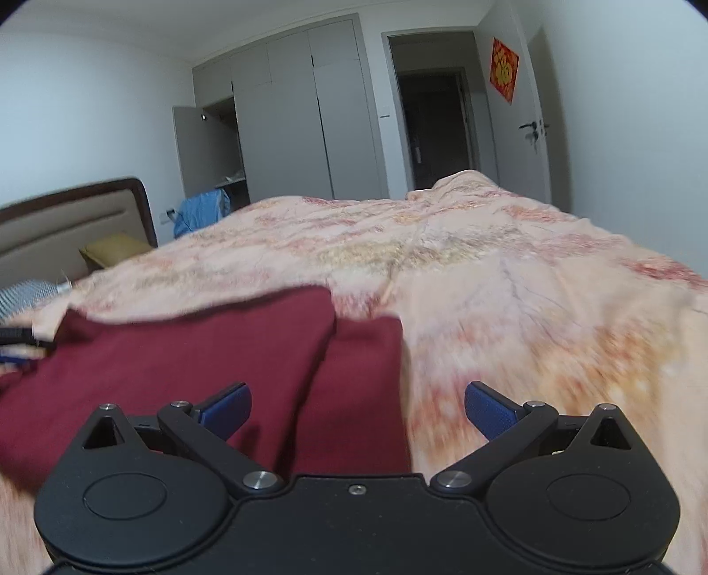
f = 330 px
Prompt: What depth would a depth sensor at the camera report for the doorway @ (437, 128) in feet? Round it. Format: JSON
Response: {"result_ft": 12}

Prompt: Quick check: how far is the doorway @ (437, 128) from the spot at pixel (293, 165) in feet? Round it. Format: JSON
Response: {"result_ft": 7}

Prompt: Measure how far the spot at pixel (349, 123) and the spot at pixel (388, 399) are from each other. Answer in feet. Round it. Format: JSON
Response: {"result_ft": 9}

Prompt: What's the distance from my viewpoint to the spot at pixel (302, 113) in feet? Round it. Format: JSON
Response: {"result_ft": 8}

